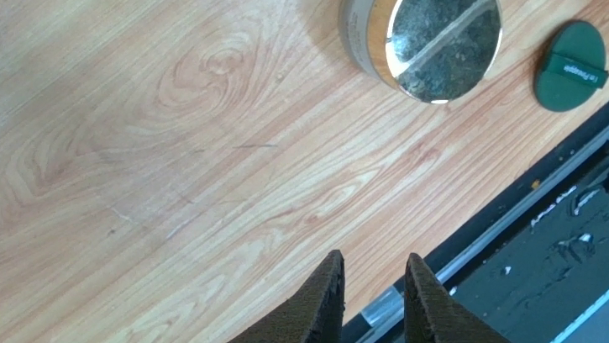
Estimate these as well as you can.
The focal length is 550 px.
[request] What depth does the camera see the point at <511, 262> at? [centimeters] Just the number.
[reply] 35.1
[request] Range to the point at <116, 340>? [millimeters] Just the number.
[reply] 273
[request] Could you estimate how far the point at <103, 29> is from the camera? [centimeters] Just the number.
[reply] 22.0
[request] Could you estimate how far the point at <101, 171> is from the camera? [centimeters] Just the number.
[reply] 24.0
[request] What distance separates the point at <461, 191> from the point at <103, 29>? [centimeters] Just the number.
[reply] 20.3
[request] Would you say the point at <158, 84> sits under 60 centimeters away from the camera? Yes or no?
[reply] Yes
